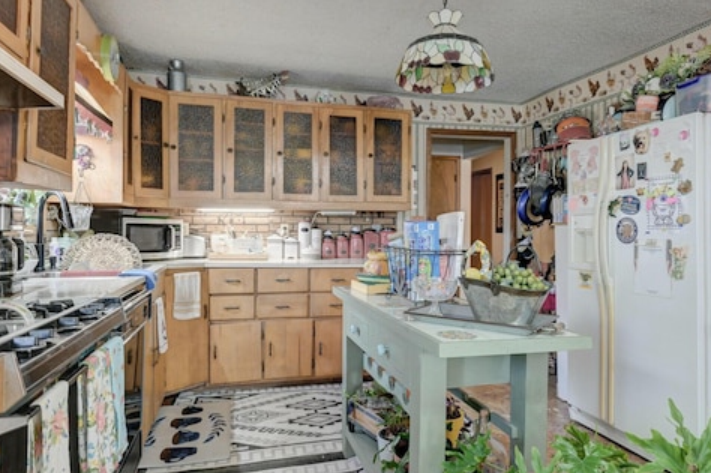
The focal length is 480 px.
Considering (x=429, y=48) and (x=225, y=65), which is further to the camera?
(x=225, y=65)

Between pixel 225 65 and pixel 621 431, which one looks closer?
pixel 621 431

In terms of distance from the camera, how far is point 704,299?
2.06 metres

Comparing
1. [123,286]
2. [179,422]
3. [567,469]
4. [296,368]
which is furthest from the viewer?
[296,368]

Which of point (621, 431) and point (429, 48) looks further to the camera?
point (621, 431)

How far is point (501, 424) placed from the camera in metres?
1.58

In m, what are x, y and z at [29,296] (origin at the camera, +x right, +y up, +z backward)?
(-1.17, -0.21, -1.85)

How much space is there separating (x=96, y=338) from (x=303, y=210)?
2.84 meters

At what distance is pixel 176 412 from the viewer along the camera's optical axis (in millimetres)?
3210

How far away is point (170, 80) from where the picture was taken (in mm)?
3791

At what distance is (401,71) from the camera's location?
1866 millimetres

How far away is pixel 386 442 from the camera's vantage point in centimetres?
193

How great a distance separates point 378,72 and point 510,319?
114 inches

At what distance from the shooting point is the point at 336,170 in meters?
4.02

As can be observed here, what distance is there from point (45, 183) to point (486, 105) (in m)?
3.75

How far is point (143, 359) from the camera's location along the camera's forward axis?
2350 mm

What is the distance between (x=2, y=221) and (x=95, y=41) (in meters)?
1.33

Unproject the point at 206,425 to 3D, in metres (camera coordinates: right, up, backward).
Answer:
(-0.88, -1.13, -2.99)

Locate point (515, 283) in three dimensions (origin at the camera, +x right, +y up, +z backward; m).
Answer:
(0.47, -0.14, -1.38)

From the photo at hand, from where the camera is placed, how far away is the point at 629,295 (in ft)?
7.98

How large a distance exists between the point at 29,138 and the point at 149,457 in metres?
1.70

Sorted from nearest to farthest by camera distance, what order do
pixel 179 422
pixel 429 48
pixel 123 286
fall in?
pixel 429 48
pixel 123 286
pixel 179 422

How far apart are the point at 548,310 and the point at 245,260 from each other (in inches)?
92.8
